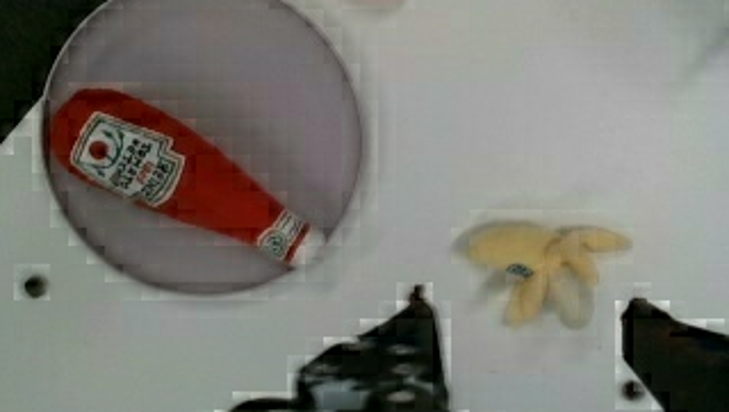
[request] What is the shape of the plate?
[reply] The plate is round.
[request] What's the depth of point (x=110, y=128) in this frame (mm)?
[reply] Around 504 millimetres.
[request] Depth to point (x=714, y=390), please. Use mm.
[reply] Around 133 millimetres.
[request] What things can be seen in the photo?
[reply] There is a red ketchup bottle on a grey plate, a soft-looking yellow object with several limbs, a white surface with holes in it, and black gripper fingers.
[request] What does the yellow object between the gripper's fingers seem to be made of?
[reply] It seems to be made of soft fabric, like a plush toy.
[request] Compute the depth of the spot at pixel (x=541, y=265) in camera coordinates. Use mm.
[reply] Around 568 millimetres.
